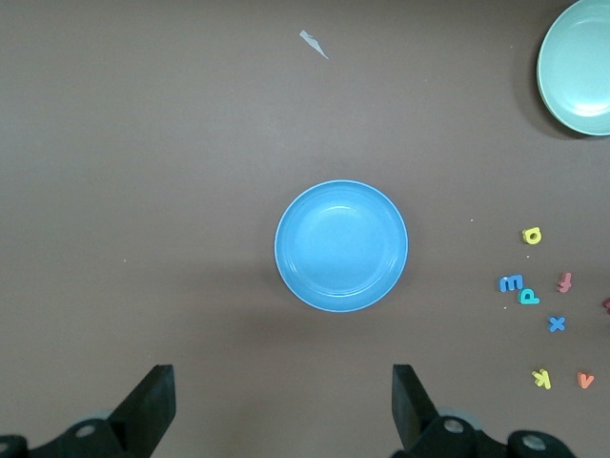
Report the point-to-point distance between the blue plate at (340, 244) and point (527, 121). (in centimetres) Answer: 34.0
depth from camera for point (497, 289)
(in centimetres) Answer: 58.8
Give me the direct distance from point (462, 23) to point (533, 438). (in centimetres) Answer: 59.3
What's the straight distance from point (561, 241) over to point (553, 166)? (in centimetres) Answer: 12.0
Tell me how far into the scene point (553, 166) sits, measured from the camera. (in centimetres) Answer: 56.6
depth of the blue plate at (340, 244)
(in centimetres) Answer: 56.3
